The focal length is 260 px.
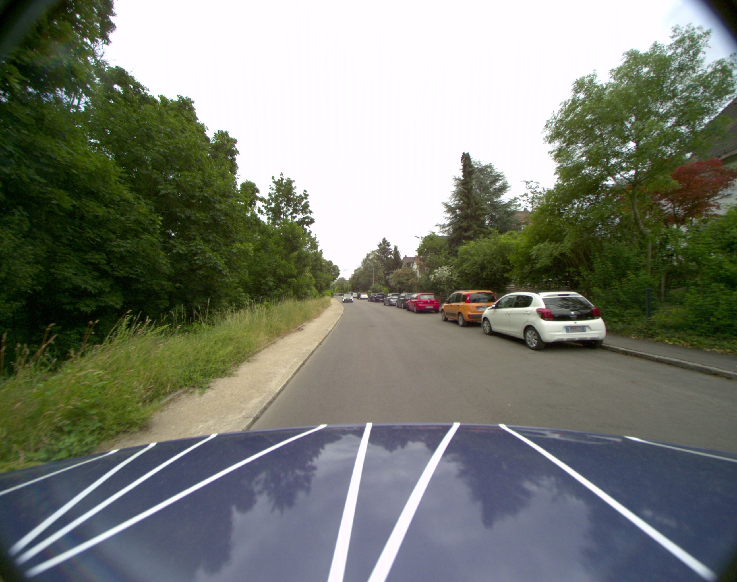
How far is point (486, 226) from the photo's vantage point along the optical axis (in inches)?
999

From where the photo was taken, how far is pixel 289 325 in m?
10.4

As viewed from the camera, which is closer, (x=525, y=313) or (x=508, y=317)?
(x=525, y=313)

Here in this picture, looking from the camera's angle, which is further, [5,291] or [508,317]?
[508,317]

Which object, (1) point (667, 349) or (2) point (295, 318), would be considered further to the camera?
(2) point (295, 318)

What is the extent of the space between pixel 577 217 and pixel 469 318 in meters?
5.92

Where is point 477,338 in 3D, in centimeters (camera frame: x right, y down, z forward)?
(359, 150, 867)

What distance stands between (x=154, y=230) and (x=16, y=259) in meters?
4.24

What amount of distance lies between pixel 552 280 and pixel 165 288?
15719 millimetres

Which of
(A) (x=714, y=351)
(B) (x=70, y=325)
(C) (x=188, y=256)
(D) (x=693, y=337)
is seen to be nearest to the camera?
(A) (x=714, y=351)

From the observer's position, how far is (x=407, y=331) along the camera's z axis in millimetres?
10596

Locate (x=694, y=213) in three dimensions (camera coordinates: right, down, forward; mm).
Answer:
(15420, -3796, 12289)

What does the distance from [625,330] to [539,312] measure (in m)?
3.55

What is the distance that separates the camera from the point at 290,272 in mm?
20176

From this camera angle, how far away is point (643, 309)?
7973 mm

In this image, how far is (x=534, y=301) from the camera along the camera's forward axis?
21.4 feet

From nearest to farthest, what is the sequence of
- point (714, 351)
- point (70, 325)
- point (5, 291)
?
point (5, 291) < point (714, 351) < point (70, 325)

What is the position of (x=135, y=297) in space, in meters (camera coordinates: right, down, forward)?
(-7.72, 0.13, 8.54)

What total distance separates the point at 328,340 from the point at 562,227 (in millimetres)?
10487

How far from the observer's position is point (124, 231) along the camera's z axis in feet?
25.2

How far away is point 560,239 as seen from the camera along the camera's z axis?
35.5 feet

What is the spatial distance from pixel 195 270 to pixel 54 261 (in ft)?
10.3

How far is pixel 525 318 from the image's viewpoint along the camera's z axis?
6.62 meters
